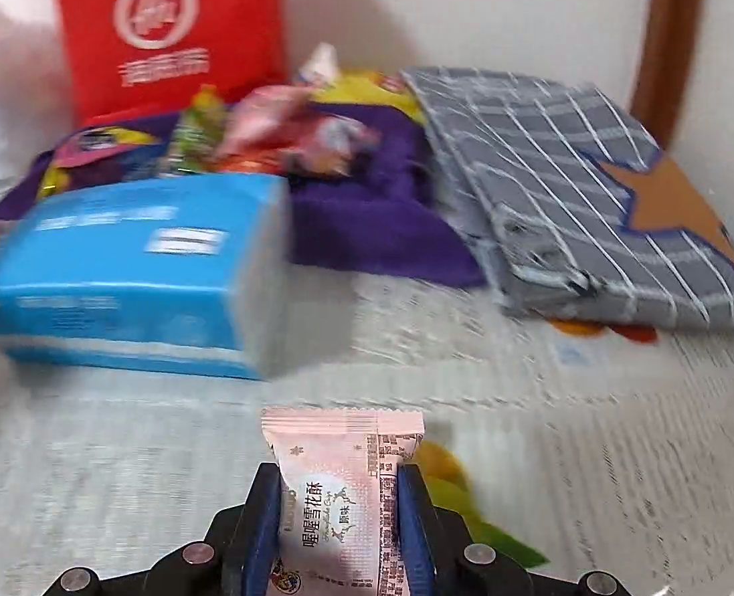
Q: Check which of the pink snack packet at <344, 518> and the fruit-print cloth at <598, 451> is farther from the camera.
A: The fruit-print cloth.
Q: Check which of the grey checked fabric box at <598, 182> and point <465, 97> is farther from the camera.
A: Point <465, 97>.
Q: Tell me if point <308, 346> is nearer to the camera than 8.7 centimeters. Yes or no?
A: No.
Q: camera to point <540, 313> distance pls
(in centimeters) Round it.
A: 20 centimeters.
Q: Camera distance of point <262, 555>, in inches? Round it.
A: 3 inches.
